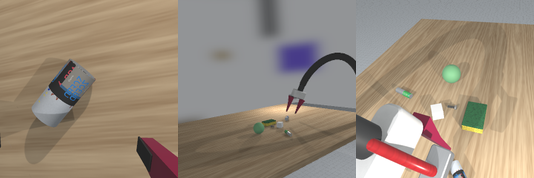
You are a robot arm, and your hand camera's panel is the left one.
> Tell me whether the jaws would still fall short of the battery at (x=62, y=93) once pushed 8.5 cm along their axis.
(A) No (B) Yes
(A)
